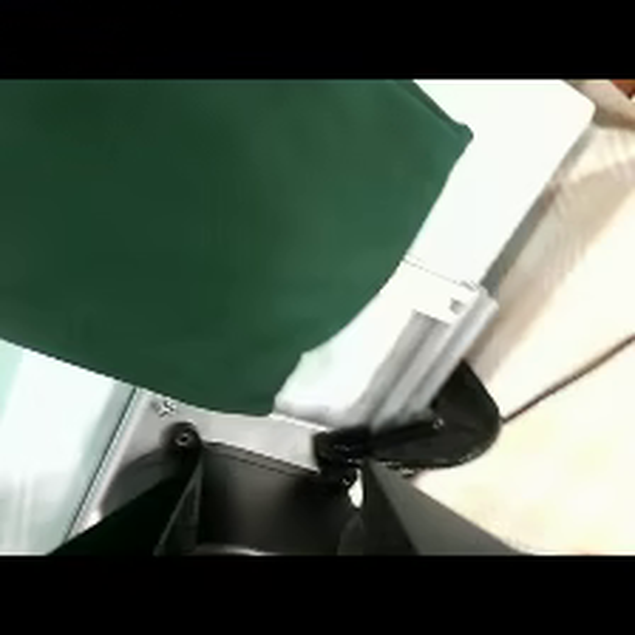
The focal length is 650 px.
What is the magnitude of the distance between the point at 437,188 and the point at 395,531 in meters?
0.232

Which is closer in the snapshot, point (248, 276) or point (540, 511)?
point (248, 276)

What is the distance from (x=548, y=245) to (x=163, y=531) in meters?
0.328

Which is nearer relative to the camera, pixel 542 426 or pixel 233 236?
pixel 233 236

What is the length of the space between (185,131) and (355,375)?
0.186m

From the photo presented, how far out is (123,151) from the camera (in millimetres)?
286

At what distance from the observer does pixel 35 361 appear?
34.8 cm

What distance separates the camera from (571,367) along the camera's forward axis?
17.84 inches

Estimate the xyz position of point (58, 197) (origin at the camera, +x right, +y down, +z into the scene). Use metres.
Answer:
(-0.097, -0.069, 0.289)

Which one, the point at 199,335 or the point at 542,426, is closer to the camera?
the point at 199,335

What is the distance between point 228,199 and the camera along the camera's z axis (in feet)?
1.016

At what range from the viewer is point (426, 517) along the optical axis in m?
0.150

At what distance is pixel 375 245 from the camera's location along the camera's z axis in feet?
1.148

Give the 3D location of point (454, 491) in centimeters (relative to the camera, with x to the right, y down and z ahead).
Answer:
(13.7, 10.6, 49.6)

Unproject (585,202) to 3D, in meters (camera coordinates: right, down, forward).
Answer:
(0.182, -0.088, 0.383)

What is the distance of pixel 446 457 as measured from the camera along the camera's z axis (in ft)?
1.436

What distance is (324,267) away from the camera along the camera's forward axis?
1.135ft

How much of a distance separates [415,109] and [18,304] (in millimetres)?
213

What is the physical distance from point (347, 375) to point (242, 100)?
7.18 inches

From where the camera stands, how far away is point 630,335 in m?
0.449

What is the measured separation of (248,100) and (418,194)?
0.345ft
